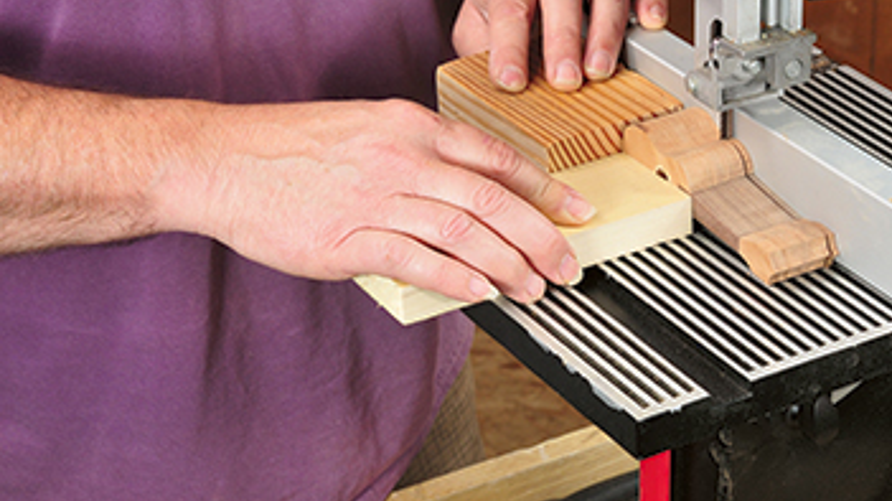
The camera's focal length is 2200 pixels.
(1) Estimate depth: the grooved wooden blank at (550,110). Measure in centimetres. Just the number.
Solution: 109.6
